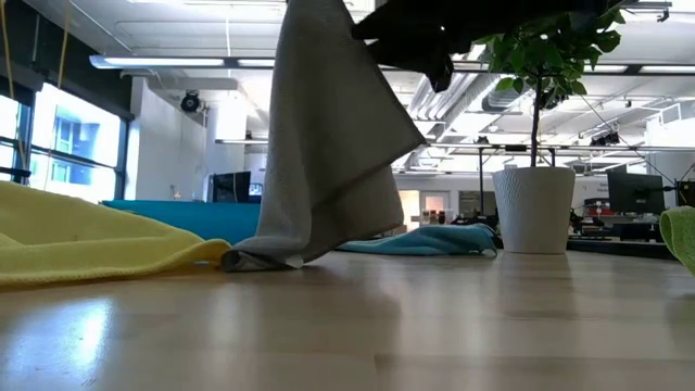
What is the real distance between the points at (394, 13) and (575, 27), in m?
0.173
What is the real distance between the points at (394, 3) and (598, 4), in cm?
17.2
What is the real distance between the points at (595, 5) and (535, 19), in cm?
4.5
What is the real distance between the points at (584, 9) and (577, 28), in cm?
2.1
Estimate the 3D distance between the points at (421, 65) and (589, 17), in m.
0.146
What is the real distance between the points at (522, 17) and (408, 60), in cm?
10.3
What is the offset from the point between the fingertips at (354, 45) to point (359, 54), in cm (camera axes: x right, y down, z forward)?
0.6, 0.4, 1.3
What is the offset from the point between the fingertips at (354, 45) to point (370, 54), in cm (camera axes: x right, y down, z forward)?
1.6, 0.5, 1.1
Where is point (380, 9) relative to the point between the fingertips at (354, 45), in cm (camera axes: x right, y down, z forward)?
2.2, -2.0, -2.6
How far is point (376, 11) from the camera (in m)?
0.308
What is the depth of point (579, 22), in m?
0.321
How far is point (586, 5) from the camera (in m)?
0.307
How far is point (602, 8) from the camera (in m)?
0.299
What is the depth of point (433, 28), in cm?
29.3
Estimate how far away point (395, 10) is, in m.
0.303
